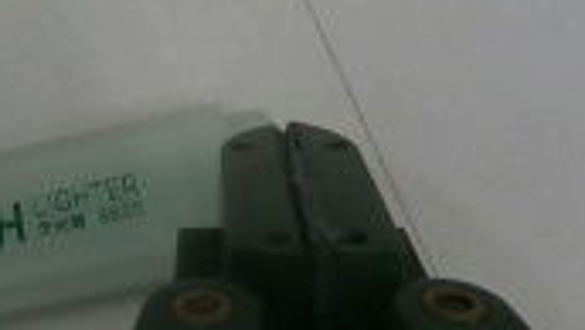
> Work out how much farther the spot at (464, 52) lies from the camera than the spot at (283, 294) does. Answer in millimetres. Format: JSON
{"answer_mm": 57}
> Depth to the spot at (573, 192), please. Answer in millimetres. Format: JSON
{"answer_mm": 128}
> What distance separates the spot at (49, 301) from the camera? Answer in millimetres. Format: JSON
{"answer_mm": 114}
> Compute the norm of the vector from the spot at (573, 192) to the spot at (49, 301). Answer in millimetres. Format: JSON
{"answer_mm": 88}
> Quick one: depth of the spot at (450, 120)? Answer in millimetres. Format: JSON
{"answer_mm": 130}
